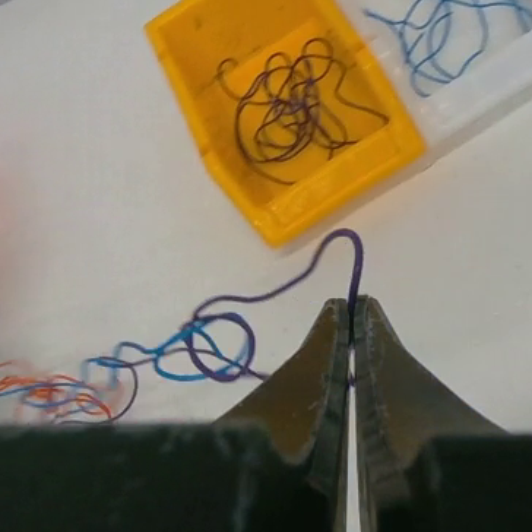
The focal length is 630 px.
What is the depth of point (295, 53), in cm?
49.4
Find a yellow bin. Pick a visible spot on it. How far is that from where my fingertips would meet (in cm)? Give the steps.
Where the fingertips would meet: pixel (344, 303), depth ≈ 14.9 cm
Yellow bin: pixel (298, 120), depth ≈ 47.0 cm
Forward = object depth − fingertip depth = 47.0 − 14.9 = 32.1 cm
Right of the fingertips ≈ -3.6 cm
Down from the fingertips ≈ -9.8 cm
Distance = √(forward² + right² + down²) = √(32.1² + (-3.6)² + (-9.8)²) = 33.8 cm
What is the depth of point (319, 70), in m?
0.482
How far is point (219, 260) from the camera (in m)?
0.455
